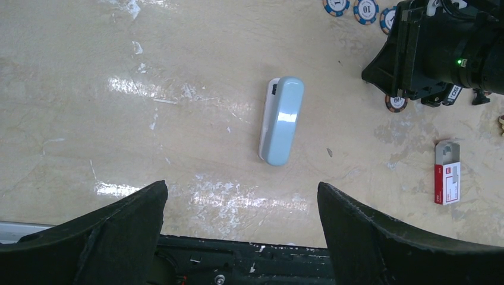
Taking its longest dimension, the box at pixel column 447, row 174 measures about 105 millimeters.
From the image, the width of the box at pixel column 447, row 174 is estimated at 41 millimeters.
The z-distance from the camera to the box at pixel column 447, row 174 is 407 millimeters.
